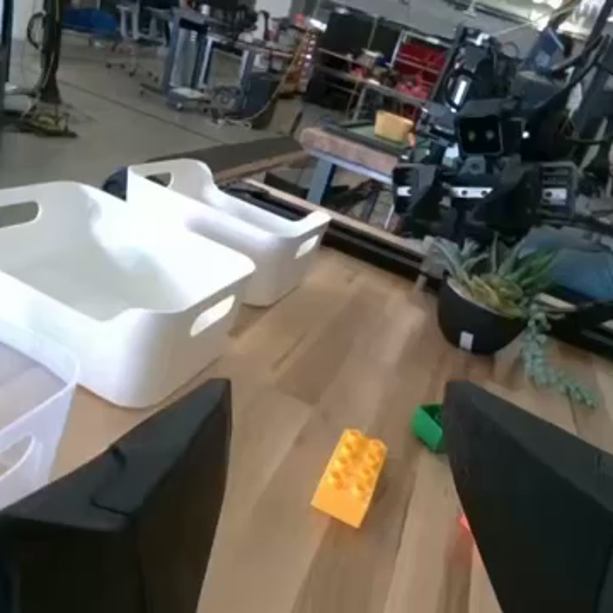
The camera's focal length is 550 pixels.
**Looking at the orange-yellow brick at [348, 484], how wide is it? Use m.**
approximately 0.03 m

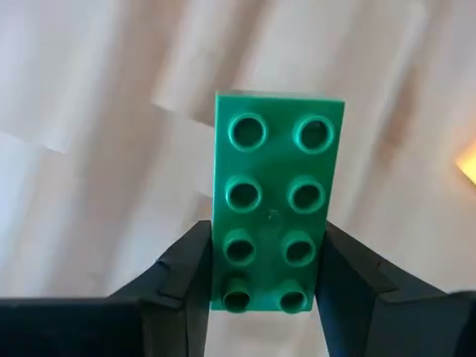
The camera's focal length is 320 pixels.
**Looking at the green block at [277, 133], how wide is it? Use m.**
approximately 0.03 m

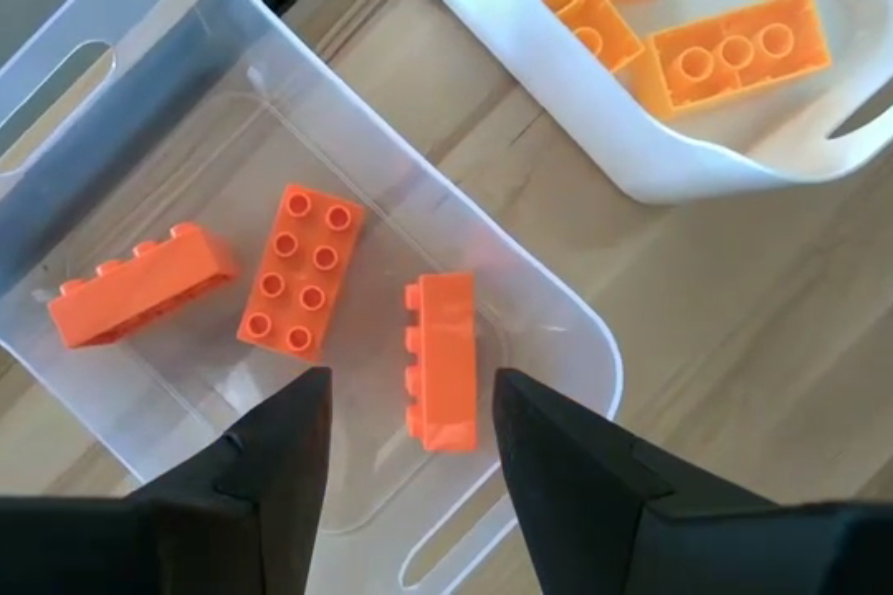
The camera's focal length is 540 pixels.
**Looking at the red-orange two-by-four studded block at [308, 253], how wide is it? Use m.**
approximately 0.03 m

